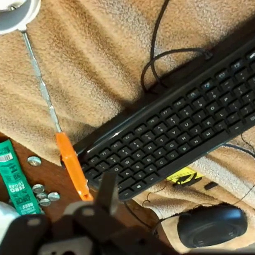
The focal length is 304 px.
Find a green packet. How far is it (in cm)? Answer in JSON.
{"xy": [16, 181], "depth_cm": 45.4}
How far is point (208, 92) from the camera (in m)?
0.353
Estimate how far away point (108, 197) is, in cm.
12.8
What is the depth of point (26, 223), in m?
0.105
